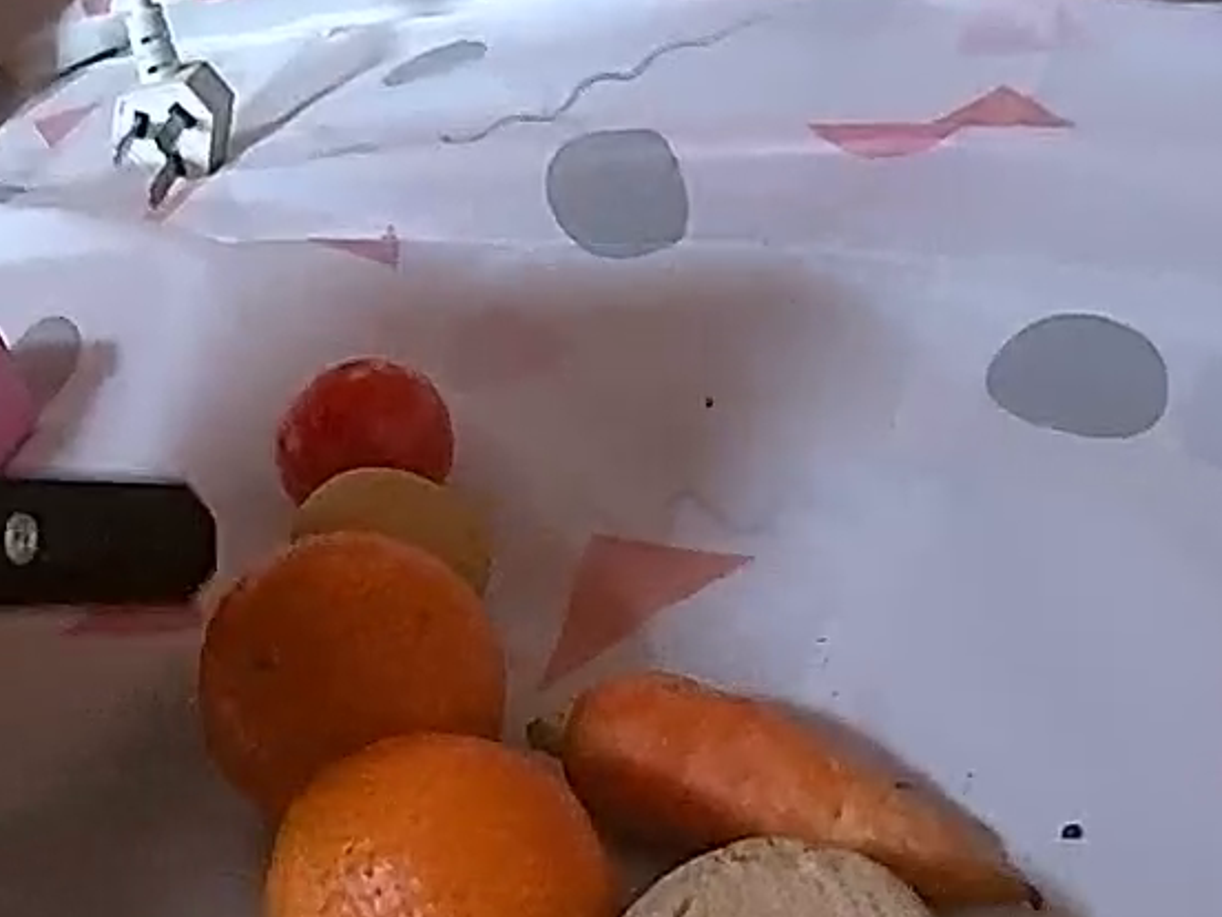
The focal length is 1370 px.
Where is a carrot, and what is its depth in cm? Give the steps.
Location: (784, 791)
Opposite edges: (557, 740), (1003, 844)
Size in the image = sqrt((1003 - 557)^2 + (844 - 740)^2) = 458 px
Physical size ≈ 5.6 cm
Distance from the camera = focal length * physical size / size in the image = 1370 * 5.6 / 458 = 16.8 cm
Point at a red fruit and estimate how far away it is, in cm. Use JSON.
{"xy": [364, 421], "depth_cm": 20.9}
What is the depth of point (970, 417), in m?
0.220
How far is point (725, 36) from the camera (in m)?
0.324
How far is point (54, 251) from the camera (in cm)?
27.3
